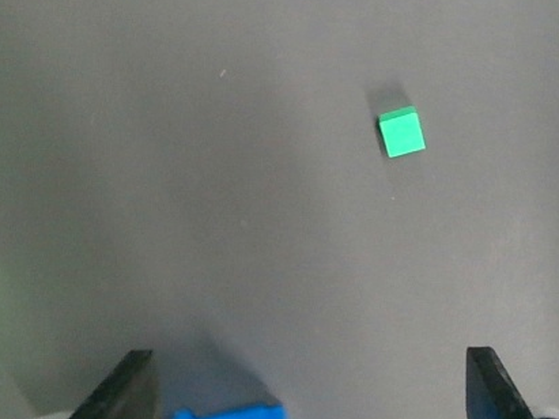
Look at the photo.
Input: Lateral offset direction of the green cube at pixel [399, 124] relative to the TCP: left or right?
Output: right
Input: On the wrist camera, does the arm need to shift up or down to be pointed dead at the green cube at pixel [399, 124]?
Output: up
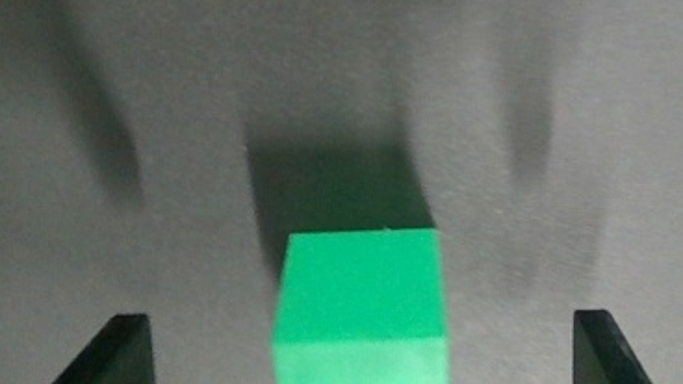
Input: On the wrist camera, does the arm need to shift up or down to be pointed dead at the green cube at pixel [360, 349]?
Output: up
